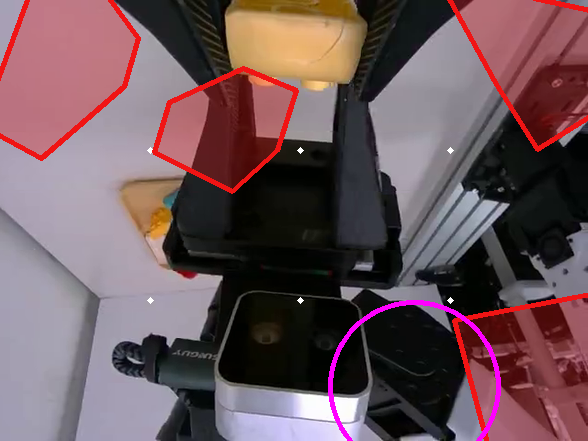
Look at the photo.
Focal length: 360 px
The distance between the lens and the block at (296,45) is 0.08 m.
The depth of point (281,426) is 0.10 m.
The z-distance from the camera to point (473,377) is 0.20 m.
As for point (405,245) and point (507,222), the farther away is point (405,245).
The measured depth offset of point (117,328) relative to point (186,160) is 0.30 m.
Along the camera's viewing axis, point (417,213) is 0.66 m out.
